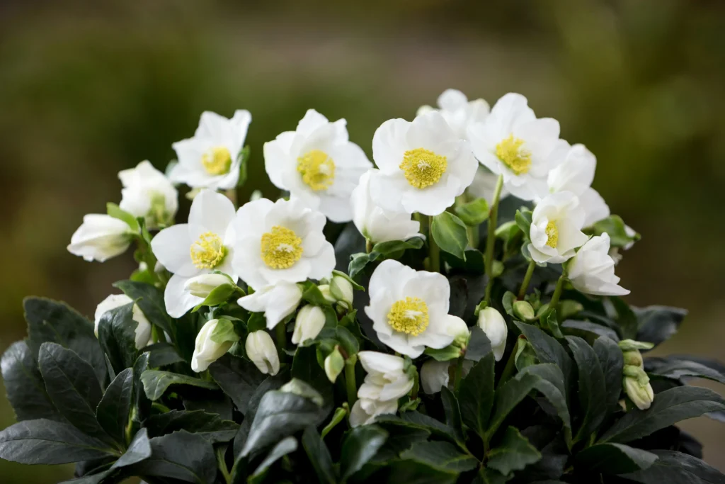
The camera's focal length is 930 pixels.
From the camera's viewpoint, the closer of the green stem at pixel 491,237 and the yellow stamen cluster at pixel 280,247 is the yellow stamen cluster.
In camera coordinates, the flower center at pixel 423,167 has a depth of 481 mm.
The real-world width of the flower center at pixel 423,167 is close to 24 mm.
